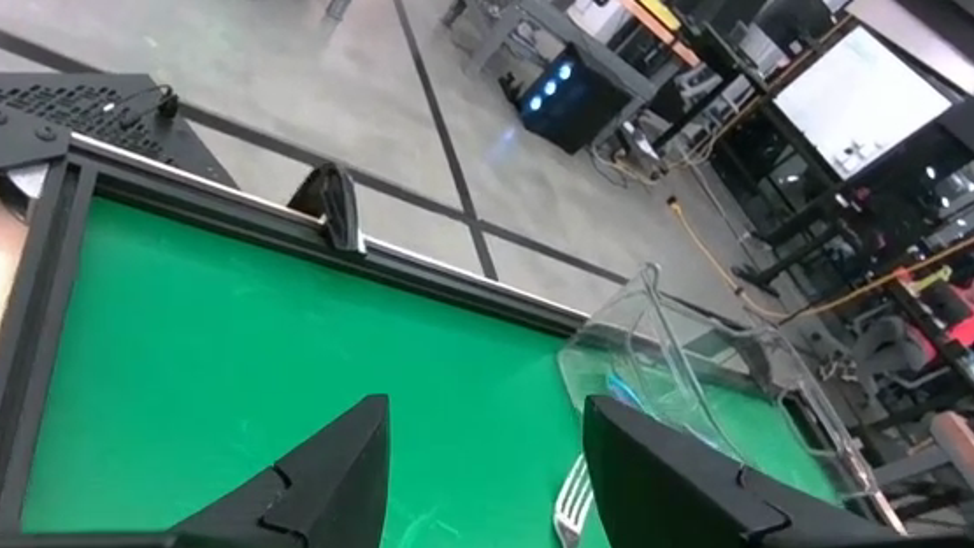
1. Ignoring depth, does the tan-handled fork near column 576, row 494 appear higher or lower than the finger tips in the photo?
lower
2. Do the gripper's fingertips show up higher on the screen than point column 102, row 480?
yes
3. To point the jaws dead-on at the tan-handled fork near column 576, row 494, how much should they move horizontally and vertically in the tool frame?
right: 8.6 centimeters / down: 19.0 centimeters
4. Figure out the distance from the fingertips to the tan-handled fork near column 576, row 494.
31.1 centimeters
